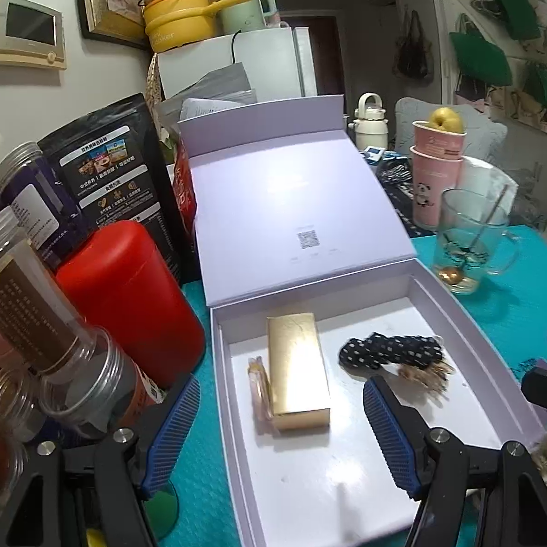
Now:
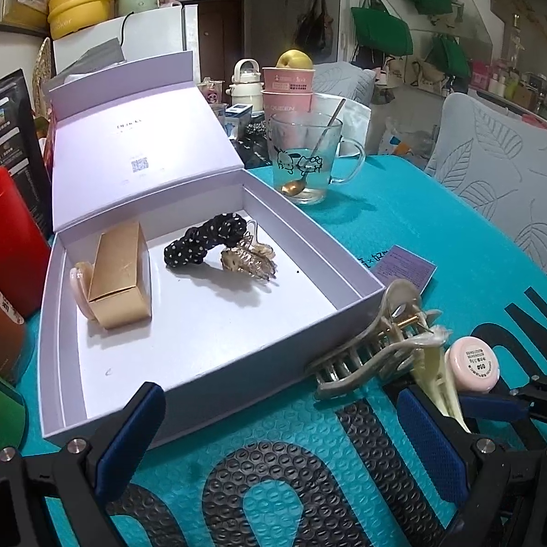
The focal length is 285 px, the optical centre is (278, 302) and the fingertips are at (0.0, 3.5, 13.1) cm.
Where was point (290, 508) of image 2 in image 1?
out of view
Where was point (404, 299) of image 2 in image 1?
out of view
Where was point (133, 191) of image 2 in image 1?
[305, 274]
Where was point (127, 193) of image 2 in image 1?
[298, 275]
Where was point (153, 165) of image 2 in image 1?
[324, 243]
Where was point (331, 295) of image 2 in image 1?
[493, 416]
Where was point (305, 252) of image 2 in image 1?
[473, 366]
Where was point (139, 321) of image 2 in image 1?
[317, 427]
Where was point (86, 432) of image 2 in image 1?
out of view
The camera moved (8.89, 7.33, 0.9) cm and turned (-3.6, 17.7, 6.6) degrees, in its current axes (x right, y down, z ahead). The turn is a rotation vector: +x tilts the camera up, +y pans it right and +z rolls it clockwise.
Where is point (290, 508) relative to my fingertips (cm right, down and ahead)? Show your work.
In image 1: out of view, so can't triangulate
Depth by eye: about 13.3 cm
Right of the camera: about 0.7 cm
Down from the camera: about 11.8 cm
Offset = (right, down, depth) - fingertips = (0.7, 11.8, 13.3) - (0.0, 3.5, 13.1) = (0.7, 8.3, 0.2) cm
Would closing now pinch that exact spot? no
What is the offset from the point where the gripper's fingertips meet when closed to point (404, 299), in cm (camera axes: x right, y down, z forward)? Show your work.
In image 1: out of view, so can't triangulate
Depth by eye: about 16.7 cm
Right of the camera: about 7.9 cm
Down from the camera: about -0.2 cm
Offset = (right, down, depth) - fingertips = (7.9, -0.2, 16.7) - (0.0, 3.5, 13.1) = (7.9, -3.7, 3.6) cm
Would closing now pinch that exact spot? no
